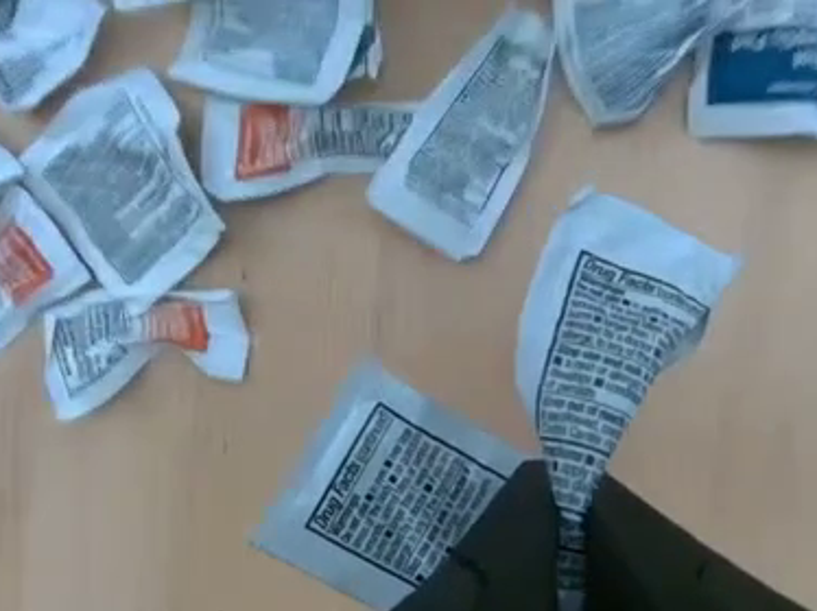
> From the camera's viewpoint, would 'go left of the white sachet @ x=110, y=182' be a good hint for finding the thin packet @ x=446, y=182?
no
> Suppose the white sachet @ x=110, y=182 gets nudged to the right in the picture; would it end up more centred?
yes
